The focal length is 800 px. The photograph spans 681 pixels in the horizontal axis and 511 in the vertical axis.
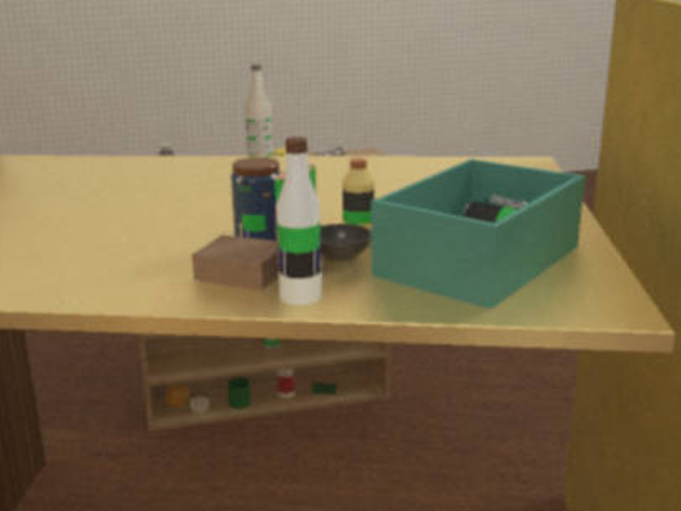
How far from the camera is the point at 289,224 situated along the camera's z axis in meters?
1.080

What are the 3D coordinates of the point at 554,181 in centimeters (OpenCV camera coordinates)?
(34.4, -12.0, 131.0)

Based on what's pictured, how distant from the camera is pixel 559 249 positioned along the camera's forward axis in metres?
1.266

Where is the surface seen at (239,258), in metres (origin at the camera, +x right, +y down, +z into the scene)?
(-0.150, 0.004, 1.176)

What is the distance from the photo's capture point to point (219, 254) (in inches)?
46.83

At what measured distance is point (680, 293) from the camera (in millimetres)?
1338

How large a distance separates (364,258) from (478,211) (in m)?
0.200

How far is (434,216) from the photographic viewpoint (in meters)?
1.117

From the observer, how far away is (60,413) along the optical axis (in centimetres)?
259.1

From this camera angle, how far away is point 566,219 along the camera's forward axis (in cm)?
126.2

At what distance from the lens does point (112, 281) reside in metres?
1.206

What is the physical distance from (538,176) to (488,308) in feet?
1.043

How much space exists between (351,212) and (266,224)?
18.4 centimetres

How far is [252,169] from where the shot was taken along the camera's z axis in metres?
1.242

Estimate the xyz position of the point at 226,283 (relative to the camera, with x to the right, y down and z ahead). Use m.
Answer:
(-0.172, 0.041, 1.187)
